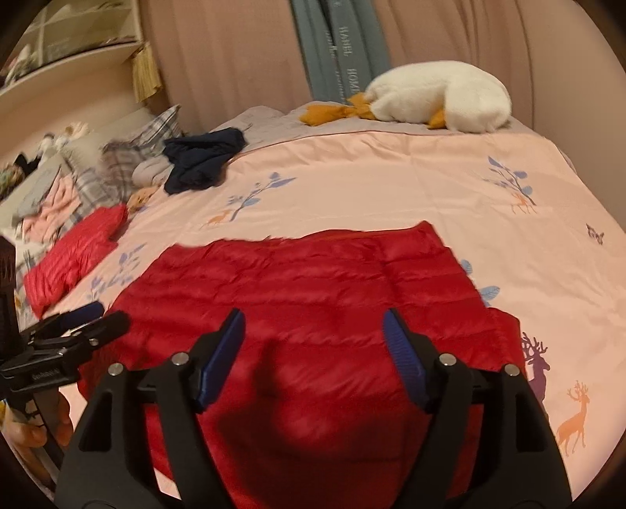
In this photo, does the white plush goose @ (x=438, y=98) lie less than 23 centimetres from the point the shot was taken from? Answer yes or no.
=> No
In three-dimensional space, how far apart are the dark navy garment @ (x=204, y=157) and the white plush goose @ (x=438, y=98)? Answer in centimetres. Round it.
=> 73
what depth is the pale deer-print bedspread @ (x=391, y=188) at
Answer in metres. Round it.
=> 0.43
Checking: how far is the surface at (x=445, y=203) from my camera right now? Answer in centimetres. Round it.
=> 36
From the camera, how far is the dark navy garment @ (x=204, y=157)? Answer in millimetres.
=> 662
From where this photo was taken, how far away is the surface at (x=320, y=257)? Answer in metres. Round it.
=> 0.22
